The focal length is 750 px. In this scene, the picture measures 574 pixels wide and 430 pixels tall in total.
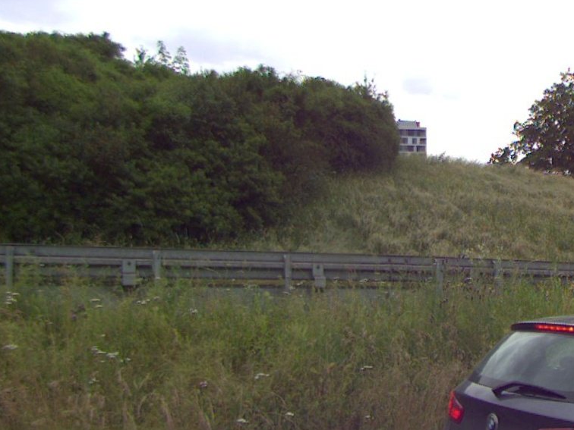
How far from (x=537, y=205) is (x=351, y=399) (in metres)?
28.5

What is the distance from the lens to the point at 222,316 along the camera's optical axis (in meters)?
6.93

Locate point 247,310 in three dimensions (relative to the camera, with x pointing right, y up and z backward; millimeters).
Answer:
(-394, -966, -8054)

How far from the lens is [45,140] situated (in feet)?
74.3

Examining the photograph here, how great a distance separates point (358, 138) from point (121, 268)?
26.6m

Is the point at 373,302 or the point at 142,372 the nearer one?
the point at 142,372

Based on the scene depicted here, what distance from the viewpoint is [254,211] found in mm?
25399

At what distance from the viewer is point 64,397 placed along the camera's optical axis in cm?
517

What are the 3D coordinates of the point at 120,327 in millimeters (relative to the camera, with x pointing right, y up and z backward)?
(-1386, -937, -6802)

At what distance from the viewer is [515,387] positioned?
3.00 meters

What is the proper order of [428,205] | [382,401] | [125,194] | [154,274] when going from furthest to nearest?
[428,205] > [125,194] > [154,274] > [382,401]

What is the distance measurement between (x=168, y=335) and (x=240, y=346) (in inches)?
25.4

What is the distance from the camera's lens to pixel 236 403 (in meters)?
5.83

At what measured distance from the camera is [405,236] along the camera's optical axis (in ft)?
84.2

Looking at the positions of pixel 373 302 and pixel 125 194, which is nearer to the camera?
pixel 373 302

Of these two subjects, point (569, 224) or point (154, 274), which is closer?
point (154, 274)

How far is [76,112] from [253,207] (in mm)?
5897

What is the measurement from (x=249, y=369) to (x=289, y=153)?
22293mm

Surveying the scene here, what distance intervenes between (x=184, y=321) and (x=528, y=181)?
33022 mm

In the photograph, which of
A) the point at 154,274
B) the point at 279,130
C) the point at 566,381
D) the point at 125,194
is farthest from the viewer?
the point at 279,130

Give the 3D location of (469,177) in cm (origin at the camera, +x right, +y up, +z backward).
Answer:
(844, 177, -3438)

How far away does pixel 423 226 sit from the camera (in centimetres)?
2741

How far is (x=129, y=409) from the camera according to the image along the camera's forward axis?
5824 millimetres
